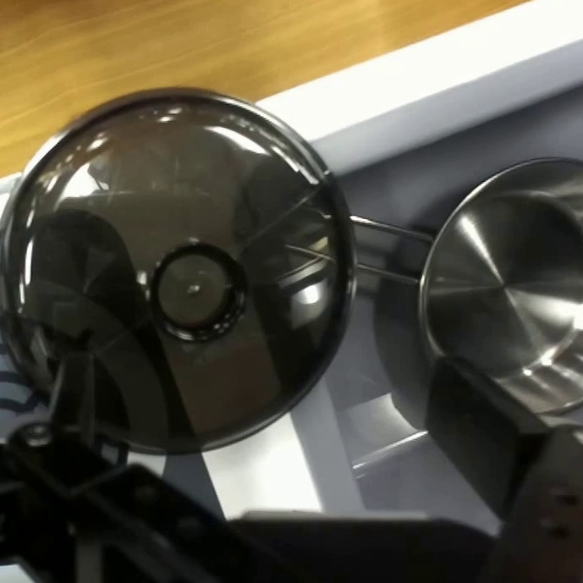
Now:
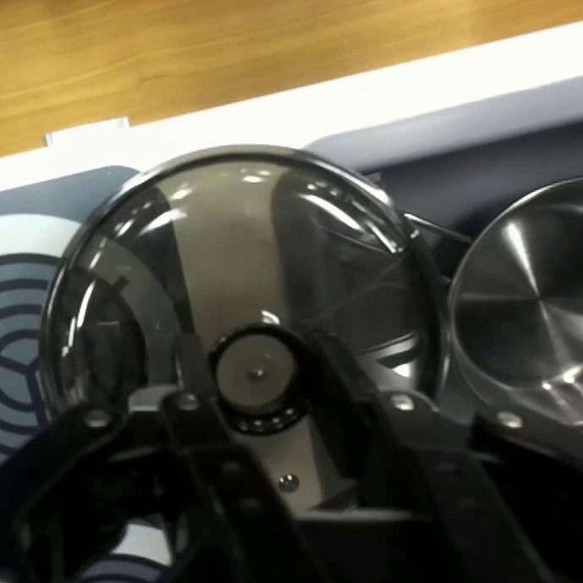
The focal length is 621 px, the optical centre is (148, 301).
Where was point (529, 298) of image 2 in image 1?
[494, 286]
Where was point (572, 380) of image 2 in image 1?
[550, 362]
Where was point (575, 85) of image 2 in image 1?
[517, 72]
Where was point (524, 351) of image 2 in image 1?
[498, 340]
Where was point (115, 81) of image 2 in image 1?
[46, 120]
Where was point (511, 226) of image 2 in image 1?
[465, 218]
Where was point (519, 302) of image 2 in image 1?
[486, 292]
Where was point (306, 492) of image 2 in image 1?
hidden
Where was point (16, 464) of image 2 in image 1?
on the gripper
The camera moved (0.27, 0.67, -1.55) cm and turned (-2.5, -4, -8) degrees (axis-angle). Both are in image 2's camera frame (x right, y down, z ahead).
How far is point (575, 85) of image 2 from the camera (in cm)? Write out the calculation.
In image 1: (517, 72)
Lens distortion: small
Corrected for the turn = (517, 72) rotated by (2.5, 4, 8) degrees = (618, 90)
Disparity in x = 618 − 575 = 43 px
Pixels from centre = 618 − 148 = 470 px
Depth = (focal length × move right − pixels from centre × move ahead) / disparity = (621 × 0.27 − 470 × (-1.55)) / 43 = (167.67 − (-728.5)) / 43 = 896.17 / 43 = 20.8 cm
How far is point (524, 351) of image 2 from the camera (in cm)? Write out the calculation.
In image 1: (498, 340)
Lens distortion: small
Corrected for the turn = (498, 340) rotated by (2.5, 4, 8) degrees = (549, 367)
Disparity in x = 549 − 524 = 25 px
Pixels from centre = 549 − 148 = 401 px
Depth = (focal length × move right − pixels from centre × move ahead) / disparity = (621 × 0.27 − 401 × (-1.55)) / 25 = (167.67 − (-621.55)) / 25 = 789.22 / 25 = 31.6 cm
